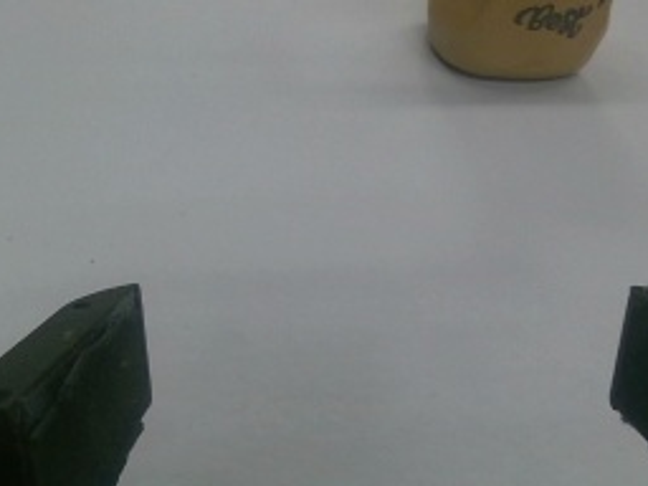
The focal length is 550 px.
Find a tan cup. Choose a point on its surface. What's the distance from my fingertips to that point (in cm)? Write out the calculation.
Where the fingertips would meet: at (371, 340), depth ≈ 11.4 cm
Tan cup: at (499, 39), depth ≈ 24.1 cm
Forward = object depth - fingertip depth = 24.1 - 11.4 = 12.7 cm
Right of the fingertips ≈ 6.8 cm
Down from the fingertips ≈ -12.4 cm
Total distance = √(forward² + right² + down²) = √(12.7² + 6.8² + (-12.4)²) = 19.0 cm
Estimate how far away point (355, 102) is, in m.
0.243
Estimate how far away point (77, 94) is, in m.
0.230
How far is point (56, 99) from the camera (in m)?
0.226
